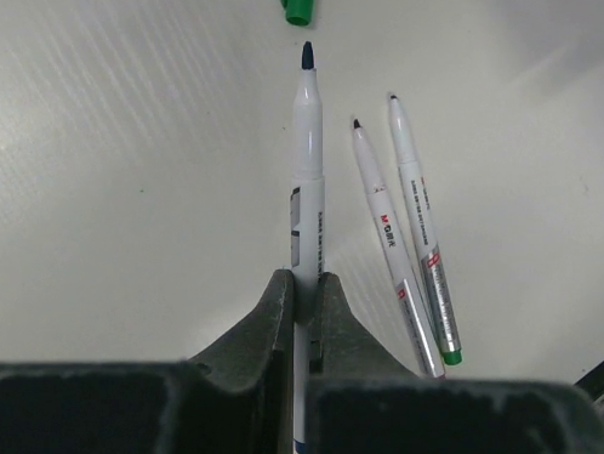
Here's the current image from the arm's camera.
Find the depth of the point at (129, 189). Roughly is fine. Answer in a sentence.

Seen from the camera, the point at (129, 189) lies at a depth of 19 centimeters.

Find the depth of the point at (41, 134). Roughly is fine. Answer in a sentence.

Seen from the camera, the point at (41, 134) lies at a depth of 18 centimeters.

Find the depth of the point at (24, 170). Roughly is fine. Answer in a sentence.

Seen from the camera, the point at (24, 170) lies at a depth of 18 centimeters.

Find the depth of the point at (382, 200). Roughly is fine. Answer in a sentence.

Seen from the camera, the point at (382, 200) lies at a depth of 21 centimeters.

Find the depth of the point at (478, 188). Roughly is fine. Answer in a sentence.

Seen from the camera, the point at (478, 188) lies at a depth of 23 centimeters.

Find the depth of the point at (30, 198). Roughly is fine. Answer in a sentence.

Seen from the camera, the point at (30, 198) lies at a depth of 18 centimeters.

